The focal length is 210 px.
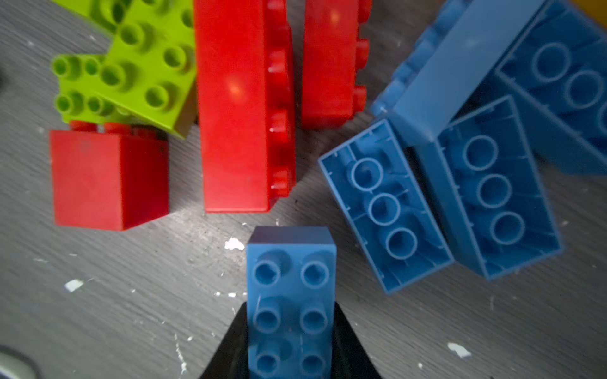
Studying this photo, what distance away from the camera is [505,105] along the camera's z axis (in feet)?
0.270

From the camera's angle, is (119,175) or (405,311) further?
(405,311)

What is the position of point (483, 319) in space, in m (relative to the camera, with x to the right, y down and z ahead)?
(0.104, 0.065, 0.114)

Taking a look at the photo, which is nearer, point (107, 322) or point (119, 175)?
point (119, 175)

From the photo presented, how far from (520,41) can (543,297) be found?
0.118 meters

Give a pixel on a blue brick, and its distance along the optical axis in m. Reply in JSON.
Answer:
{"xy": [291, 279], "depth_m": 0.075}

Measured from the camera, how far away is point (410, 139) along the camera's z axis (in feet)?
0.287

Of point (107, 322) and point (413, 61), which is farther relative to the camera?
point (107, 322)

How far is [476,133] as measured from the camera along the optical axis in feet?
0.312

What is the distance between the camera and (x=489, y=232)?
0.089 m

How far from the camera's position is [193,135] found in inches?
4.53

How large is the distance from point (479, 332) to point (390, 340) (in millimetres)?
47

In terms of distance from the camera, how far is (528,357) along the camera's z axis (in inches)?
4.50

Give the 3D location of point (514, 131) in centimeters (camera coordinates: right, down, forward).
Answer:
(8.8, -2.2, 8.3)

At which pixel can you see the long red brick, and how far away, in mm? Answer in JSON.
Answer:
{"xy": [242, 108], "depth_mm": 58}

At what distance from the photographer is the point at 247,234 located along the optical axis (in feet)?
0.389

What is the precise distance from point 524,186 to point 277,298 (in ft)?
0.361

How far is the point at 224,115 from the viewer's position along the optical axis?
58mm

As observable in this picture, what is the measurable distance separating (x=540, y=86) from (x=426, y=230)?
69mm
